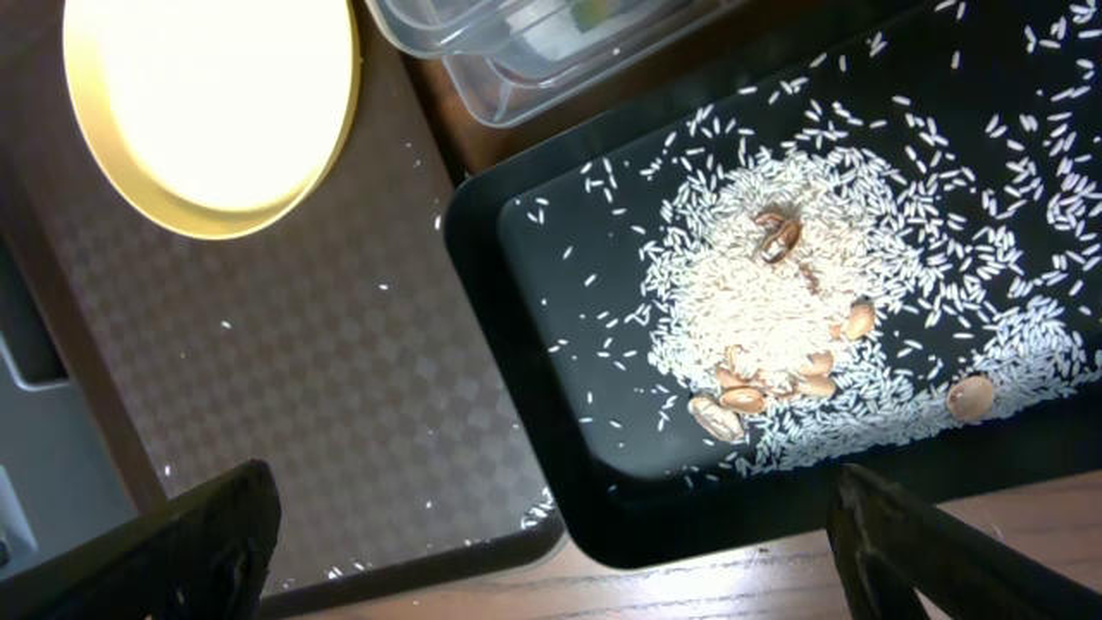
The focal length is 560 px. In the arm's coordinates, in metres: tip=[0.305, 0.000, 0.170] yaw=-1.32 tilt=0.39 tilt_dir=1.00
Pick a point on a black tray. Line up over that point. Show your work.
Black tray: pixel (644, 524)
Going straight down, the gripper lands at: (648, 327)
Error right in the image ≈ 0.002 m
Error up in the image ≈ -0.097 m
Image right, in the arm's axes = (cos(yaw), sin(yaw)) = (cos(-1.32), sin(-1.32)) = (0.248, -0.969)
Image up, in the arm's axes = (-sin(yaw), cos(yaw)) = (0.969, 0.248)
Move = error right × image right + error up × image up = 0.002 × (0.248, -0.969) + (-0.097) × (0.969, 0.248) = (-0.093, -0.026) m
Target = tip + move = (0.305, 0.000) + (-0.093, -0.026) = (0.212, -0.026) m
Distance to move = √((-0.093)² + (-0.026)²) = 0.097 m
Lined up before the move (within 0.02 m)? 0.097 ≥ 0.02, so no
